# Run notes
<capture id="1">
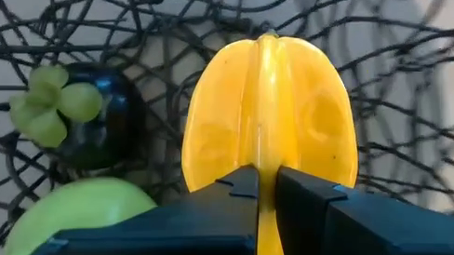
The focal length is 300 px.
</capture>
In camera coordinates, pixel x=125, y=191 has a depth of 6.5 inches.
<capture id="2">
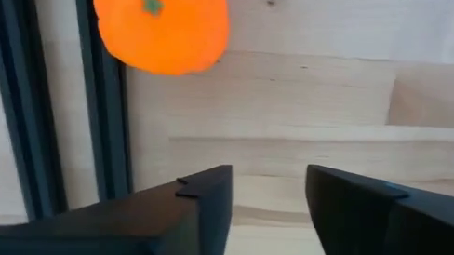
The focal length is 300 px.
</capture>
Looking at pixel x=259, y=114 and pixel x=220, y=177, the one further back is pixel x=259, y=114.
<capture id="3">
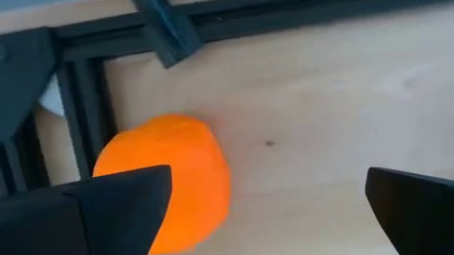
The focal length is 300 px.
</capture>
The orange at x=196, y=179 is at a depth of 5.8 inches.
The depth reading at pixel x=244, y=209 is 7.9 inches.
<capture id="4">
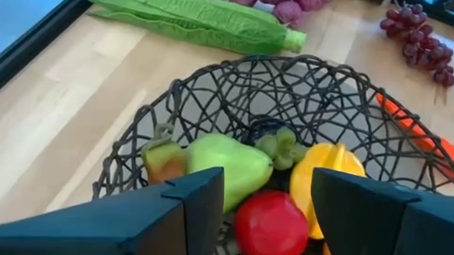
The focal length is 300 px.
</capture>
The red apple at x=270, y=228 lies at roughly 10.1 inches from the camera.
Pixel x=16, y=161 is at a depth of 13.3 inches.
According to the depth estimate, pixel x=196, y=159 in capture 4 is 10.9 inches from the camera.
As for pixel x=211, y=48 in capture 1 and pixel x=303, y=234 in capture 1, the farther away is pixel x=211, y=48 in capture 1.
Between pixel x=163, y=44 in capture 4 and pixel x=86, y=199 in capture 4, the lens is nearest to pixel x=86, y=199 in capture 4.
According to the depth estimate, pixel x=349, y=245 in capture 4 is 3.2 inches from the camera.
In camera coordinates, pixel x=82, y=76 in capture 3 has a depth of 7.5 inches.
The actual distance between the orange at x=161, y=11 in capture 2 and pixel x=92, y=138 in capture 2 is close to 4.5 inches.
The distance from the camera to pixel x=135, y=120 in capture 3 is 7.9 inches.
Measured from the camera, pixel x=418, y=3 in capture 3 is 6.4 inches away.
